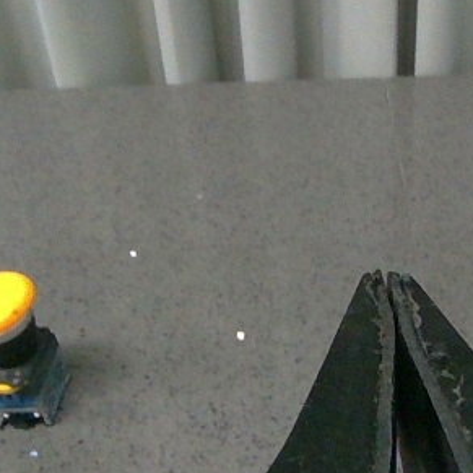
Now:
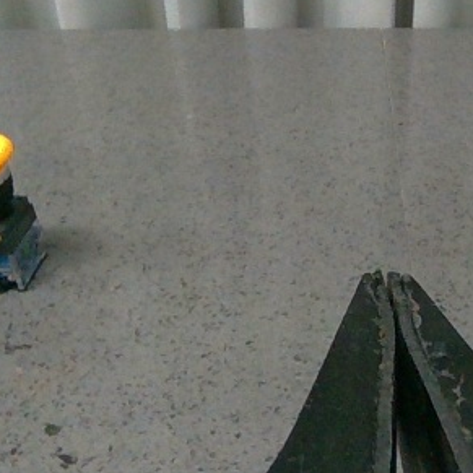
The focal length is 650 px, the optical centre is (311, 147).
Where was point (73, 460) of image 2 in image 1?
out of view
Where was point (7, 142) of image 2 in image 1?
[27, 282]
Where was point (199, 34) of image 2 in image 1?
[199, 90]
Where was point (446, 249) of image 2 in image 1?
hidden
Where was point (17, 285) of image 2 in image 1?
[43, 419]
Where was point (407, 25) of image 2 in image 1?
[409, 73]
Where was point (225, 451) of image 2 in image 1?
out of view
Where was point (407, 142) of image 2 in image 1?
[422, 221]
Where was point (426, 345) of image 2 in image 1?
on the gripper
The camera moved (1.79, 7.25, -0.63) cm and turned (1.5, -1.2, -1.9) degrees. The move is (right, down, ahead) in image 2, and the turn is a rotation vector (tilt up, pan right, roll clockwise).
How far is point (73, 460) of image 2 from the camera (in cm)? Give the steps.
In image 1: out of view, so can't triangulate
Estimated depth ≈ 25.3 cm
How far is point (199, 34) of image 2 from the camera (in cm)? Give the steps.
In image 1: (199, 90)
Lens distortion: small
With the camera's turn undone = (199, 90) rotated by (-1.5, 1.2, 1.9) degrees = (215, 104)
Disparity in y = 104 − 34 = 70 px
Pixels from centre = 104 − 147 = -43 px
Depth = (focal length × move down − pixels from centre × move ahead) ÷ disparity = (650 × 7.25 − (-43) × (-0.63)) ÷ 70 = (4712.5 − 27.09) ÷ 70 = 4685.41 ÷ 70 = 66.9 cm
